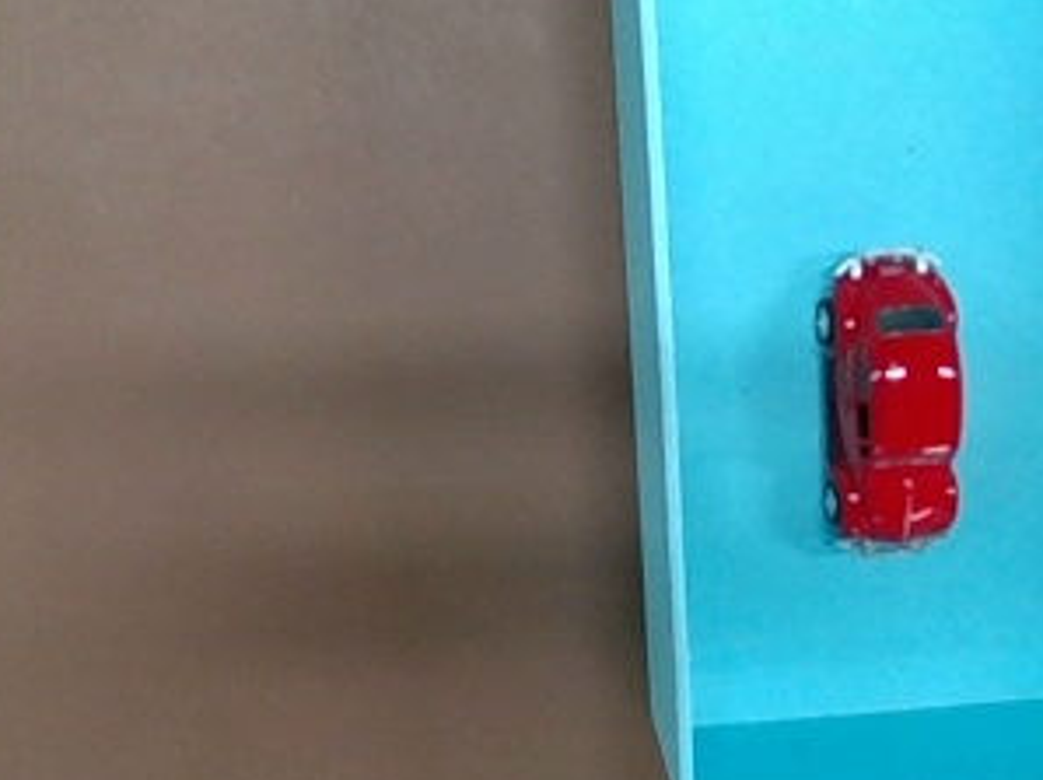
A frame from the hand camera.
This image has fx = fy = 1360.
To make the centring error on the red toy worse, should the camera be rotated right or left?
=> Left
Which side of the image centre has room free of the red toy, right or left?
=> Left
